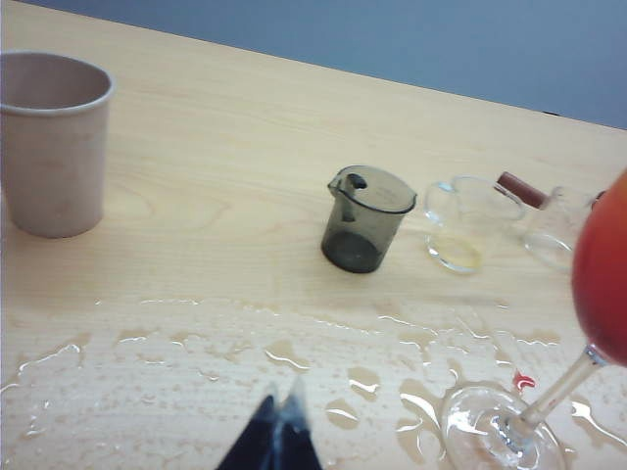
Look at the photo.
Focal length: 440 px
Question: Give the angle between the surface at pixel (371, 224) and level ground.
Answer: 81°

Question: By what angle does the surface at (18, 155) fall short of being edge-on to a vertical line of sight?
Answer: 8°

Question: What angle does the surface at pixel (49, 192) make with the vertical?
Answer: 7°

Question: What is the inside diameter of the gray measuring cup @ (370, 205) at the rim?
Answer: 5.4 cm

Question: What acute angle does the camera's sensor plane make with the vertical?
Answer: 38°

